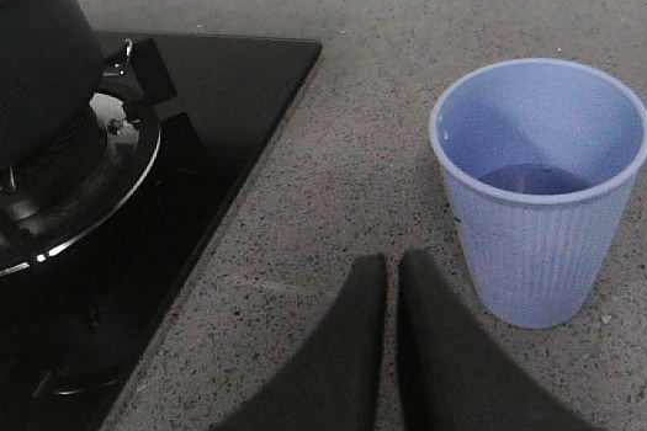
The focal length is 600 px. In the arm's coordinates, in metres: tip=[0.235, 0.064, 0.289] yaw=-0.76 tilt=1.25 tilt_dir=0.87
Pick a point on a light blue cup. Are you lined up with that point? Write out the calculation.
Light blue cup: pixel (542, 208)
Going straight down, the gripper lands at: (402, 297)
Offset right in the image ≈ 0.039 m
Offset up in the image ≈ 0.069 m
Image right, in the arm's axes = (cos(yaw), sin(yaw)) = (cos(-0.76), sin(-0.76)) = (0.725, -0.689)
Image up, in the arm's axes = (-sin(yaw), cos(yaw)) = (0.689, 0.725)
Move = offset right × image right + offset up × image up = 0.039 × (0.725, -0.689) + 0.069 × (0.689, 0.725) = (0.076, 0.023) m
New position = tip + move = (0.235, 0.064) + (0.076, 0.023) = (0.311, 0.087) m
Length of the move = √(0.076² + 0.023²) = 0.079 m
Lined up (within 0.02 m)? 0.079 ≥ 0.02, so no
